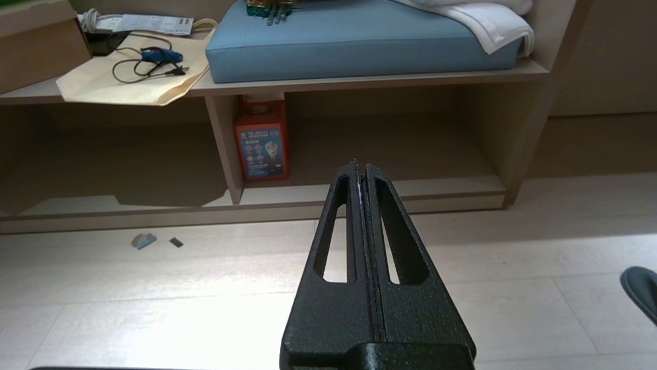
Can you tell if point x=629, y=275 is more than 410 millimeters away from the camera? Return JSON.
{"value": true}
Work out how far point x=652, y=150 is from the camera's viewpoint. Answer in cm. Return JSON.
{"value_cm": 126.3}
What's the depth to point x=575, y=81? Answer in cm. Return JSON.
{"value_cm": 137.6}
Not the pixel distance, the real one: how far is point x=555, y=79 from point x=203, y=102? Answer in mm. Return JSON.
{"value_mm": 1113}
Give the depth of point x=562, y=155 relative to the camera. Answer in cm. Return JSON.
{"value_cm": 125.9}
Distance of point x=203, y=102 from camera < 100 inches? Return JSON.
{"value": true}
